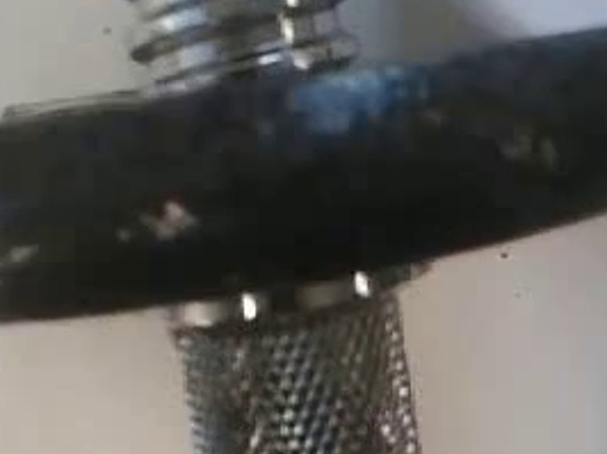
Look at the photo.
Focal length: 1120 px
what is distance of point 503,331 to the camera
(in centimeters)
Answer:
17 centimeters
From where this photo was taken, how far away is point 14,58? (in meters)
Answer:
0.17 meters
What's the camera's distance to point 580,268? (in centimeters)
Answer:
17 centimeters
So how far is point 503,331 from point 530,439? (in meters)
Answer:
0.02 meters
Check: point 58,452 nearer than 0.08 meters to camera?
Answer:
no
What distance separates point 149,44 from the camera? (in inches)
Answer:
4 inches
